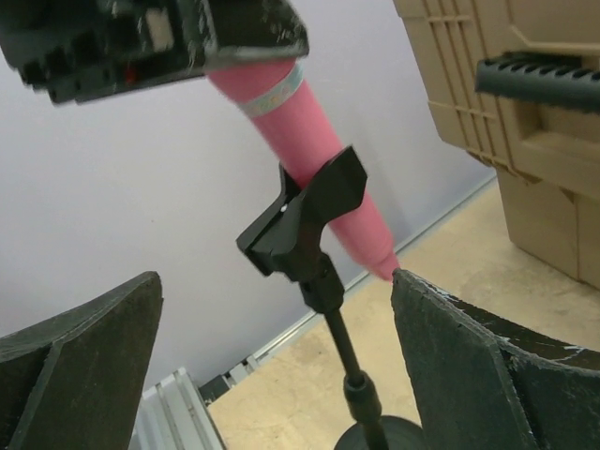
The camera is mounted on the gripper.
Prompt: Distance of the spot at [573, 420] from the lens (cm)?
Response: Somewhere near 5.9 cm.

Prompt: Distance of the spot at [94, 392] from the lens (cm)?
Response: Somewhere near 9.1 cm.

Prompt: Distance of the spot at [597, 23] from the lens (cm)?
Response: Somewhere near 22.8 cm.

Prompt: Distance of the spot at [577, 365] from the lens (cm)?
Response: Somewhere near 6.7 cm.

